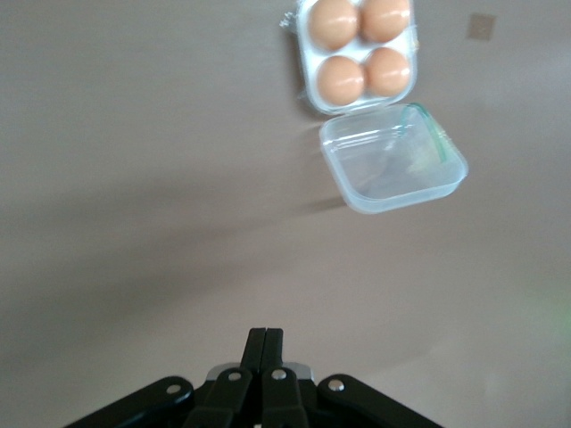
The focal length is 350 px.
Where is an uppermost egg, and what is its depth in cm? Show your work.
Position in the image: (385, 18)
Edge pixels: (362, 21), (409, 21)
Apparent span = 409 − 362 = 47 px
Real span ≈ 3.9 cm
Depth = focal length × real span / apparent span = 350 × 3.9 / 47 = 29.0 cm
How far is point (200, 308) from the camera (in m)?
0.387
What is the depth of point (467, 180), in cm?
40.8
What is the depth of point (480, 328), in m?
0.489
